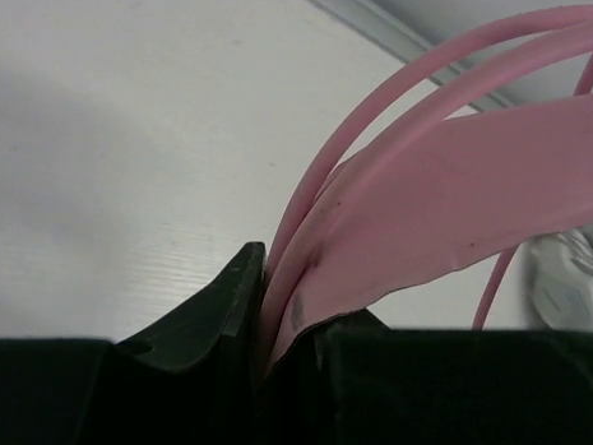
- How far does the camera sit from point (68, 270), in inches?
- 13.1 inches
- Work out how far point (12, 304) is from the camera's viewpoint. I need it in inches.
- 12.3 inches
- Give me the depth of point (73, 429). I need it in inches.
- 1.3 inches
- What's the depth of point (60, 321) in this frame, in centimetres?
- 33.0 centimetres
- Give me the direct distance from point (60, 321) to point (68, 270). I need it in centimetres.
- 3.4 centimetres
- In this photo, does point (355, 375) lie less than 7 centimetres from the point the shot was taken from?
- yes
